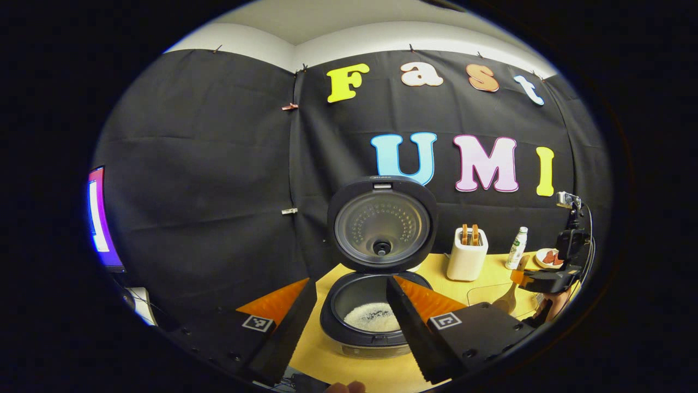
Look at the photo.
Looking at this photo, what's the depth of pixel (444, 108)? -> Approximately 26.2 inches.
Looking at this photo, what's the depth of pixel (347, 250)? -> Approximately 15.5 inches.
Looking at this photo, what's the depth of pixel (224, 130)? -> Approximately 23.3 inches.
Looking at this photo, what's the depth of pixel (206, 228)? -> Approximately 20.9 inches.
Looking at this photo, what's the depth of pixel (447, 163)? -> Approximately 28.1 inches.
